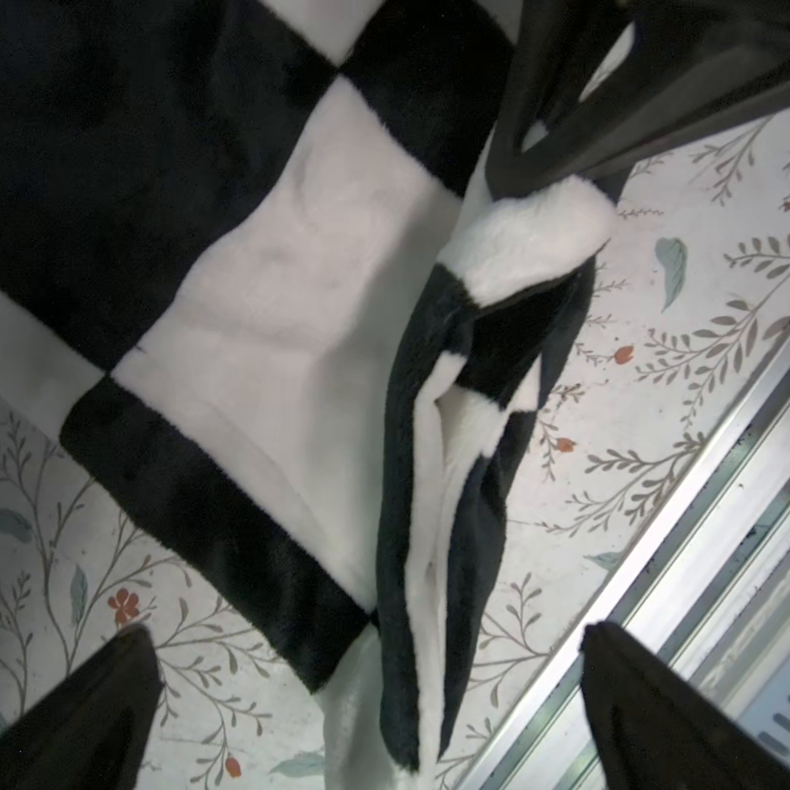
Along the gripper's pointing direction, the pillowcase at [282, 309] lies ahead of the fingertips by 11.5 centimetres.
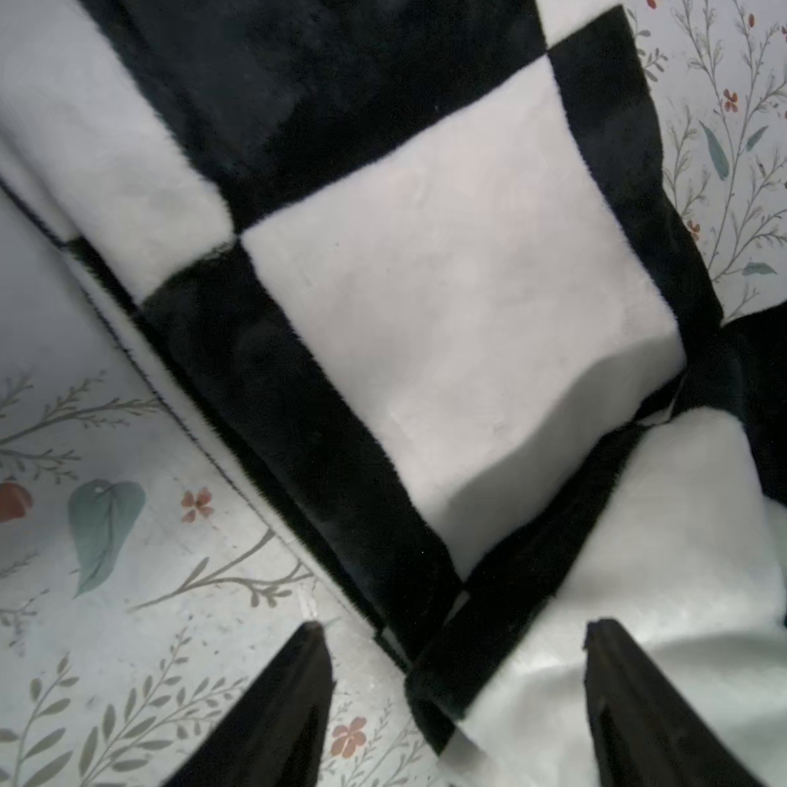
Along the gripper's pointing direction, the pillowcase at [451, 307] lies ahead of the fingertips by 11.1 centimetres.
